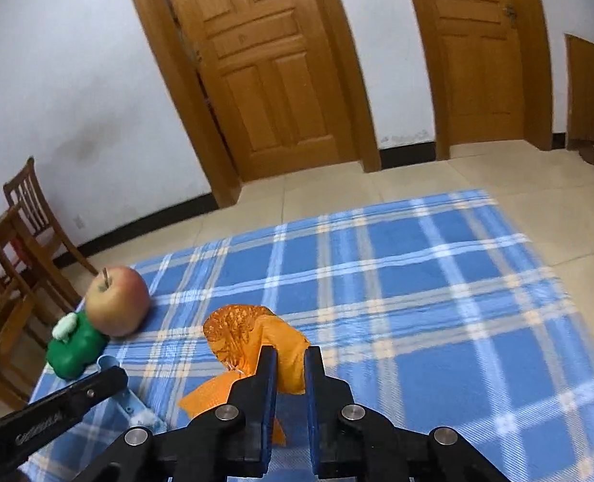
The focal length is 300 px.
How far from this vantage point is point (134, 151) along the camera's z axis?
1.536m

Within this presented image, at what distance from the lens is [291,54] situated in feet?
4.797

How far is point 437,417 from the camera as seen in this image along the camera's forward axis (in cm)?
12.8

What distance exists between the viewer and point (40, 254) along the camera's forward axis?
109.7 centimetres

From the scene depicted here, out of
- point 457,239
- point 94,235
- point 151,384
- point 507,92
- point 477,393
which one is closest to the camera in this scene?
point 477,393

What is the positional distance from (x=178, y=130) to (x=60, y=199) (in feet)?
3.716

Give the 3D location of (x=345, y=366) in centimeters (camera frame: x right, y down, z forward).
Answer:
(3.1, 7.8, 17.3)

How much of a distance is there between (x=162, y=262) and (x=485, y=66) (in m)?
2.100

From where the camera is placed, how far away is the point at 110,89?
4.221 ft

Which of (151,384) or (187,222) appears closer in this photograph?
(151,384)

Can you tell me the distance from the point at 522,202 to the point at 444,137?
24.41 inches

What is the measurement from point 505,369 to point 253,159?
1.905 meters

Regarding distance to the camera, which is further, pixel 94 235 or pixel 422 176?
pixel 94 235

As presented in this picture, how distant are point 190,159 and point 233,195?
348mm

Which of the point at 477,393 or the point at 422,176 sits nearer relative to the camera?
the point at 477,393

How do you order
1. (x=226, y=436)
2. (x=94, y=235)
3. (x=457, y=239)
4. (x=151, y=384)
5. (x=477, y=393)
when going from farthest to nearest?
(x=94, y=235) → (x=457, y=239) → (x=151, y=384) → (x=477, y=393) → (x=226, y=436)

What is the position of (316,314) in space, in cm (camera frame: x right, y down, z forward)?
(1.5, 5.4, 21.5)

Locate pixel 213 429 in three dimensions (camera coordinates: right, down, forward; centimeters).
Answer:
(-2.1, 4.7, 6.1)

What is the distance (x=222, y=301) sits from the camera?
10.08 inches

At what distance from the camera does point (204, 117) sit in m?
1.592

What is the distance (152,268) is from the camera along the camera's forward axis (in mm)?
342

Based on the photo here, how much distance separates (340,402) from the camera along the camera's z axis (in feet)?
0.252

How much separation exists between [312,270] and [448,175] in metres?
1.473
